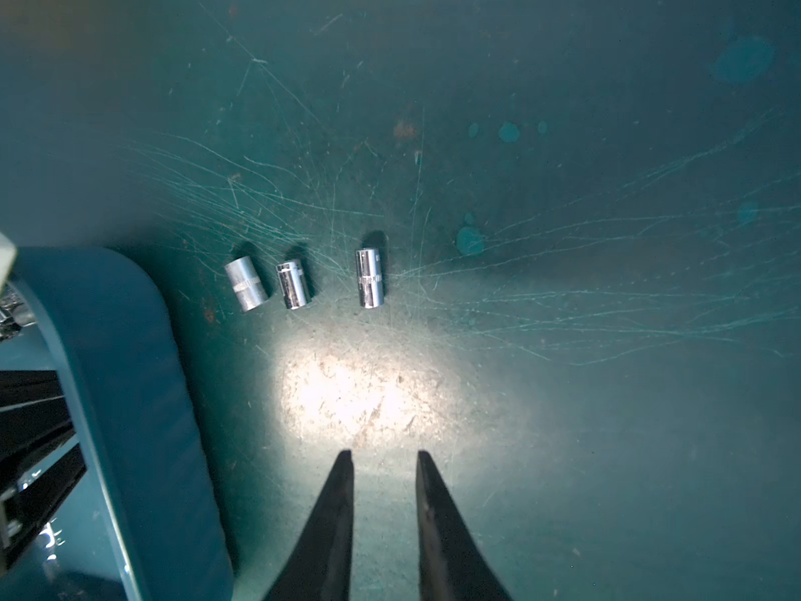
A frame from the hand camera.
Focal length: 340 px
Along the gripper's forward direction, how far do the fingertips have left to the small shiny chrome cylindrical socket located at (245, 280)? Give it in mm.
83 mm
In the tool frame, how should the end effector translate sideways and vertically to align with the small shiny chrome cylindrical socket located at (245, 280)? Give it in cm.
6.3 cm to the left, 2.0 cm up
